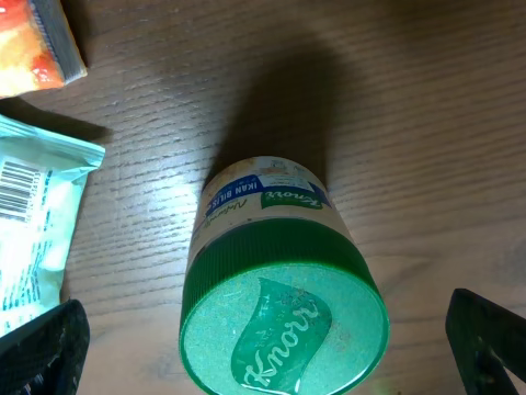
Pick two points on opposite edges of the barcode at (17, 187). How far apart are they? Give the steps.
Actual size ≈ 2.3 cm
Endpoints: (10, 219), (23, 164)
Size in the image = √((23 − 10)² + (219 − 164)²) = 57 px
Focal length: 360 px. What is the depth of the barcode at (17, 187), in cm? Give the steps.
Distance = focal length × actual size / size in the image = 360 × 2.3 / 57 = 14.5 cm
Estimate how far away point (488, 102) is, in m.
0.166
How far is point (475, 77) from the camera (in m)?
0.160
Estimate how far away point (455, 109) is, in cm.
16.6
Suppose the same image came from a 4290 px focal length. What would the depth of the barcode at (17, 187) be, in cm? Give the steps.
Distance = focal length × actual size / size in the image = 4290 × 2.3 / 57 = 173.1 cm
